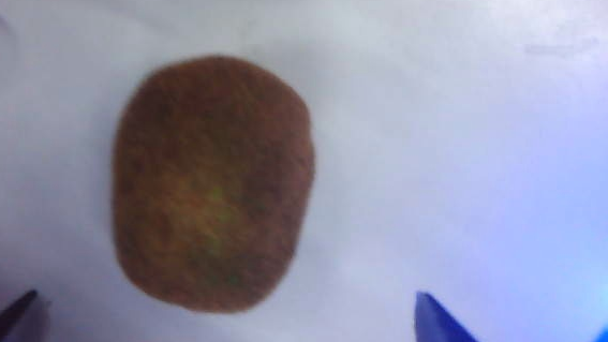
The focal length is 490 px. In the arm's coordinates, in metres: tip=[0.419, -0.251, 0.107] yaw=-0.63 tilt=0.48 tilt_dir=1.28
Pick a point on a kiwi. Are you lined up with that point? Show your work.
Kiwi: at (212, 182)
Going straight down, the gripper lands at: (253, 254)
Error right in the picture ≈ -0.009 m
Error up in the picture ≈ 0.018 m
Picture right, in the arm's axes = (cos(yaw), sin(yaw)) = (cos(-0.63), sin(-0.63)) = (0.808, -0.589)
Picture up, in the arm's axes = (-sin(yaw), cos(yaw)) = (0.589, 0.808)
Move = error right × picture right + error up × picture up = -0.009 × (0.808, -0.589) + 0.018 × (0.589, 0.808) = (0.003, 0.020) m
Goal = tip + move = (0.419, -0.251) + (0.003, 0.020) = (0.422, -0.231) m
Length of the move = √(0.003² + 0.020²) = 0.02022 m
Lined up (within 0.02 m)? 0.02022 ≥ 0.02, so no
